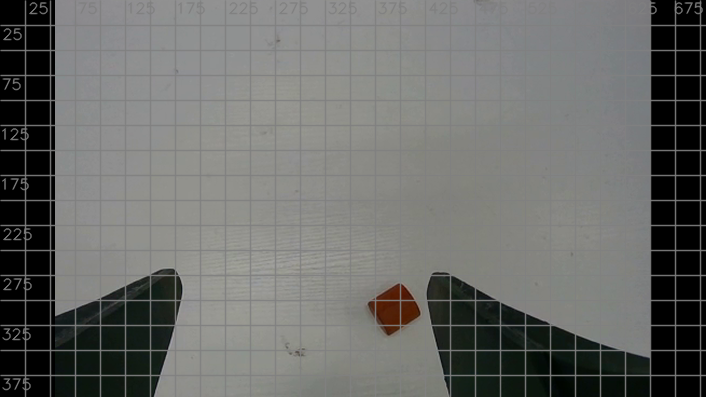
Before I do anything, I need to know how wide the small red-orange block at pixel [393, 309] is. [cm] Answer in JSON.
{"result_cm": 3.1}
